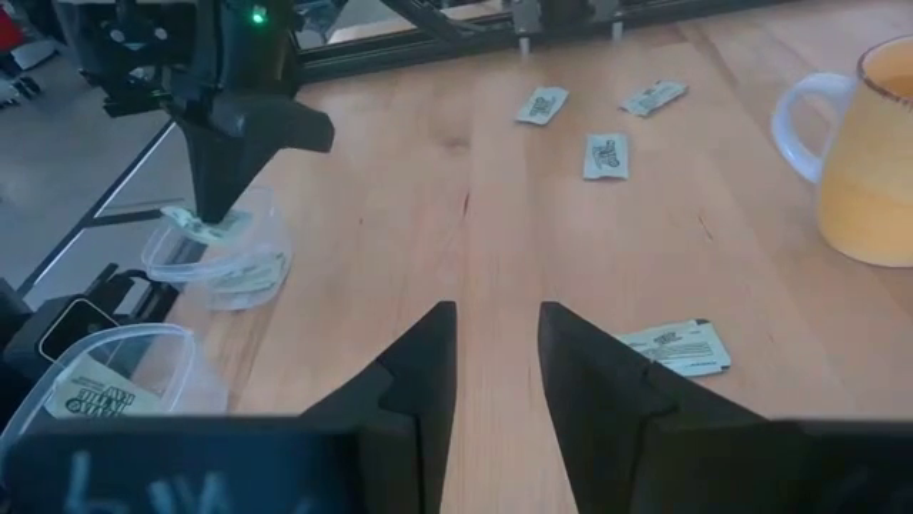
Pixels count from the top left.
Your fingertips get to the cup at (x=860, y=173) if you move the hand 19.7 cm right, 1.3 cm up and 14.0 cm forward.
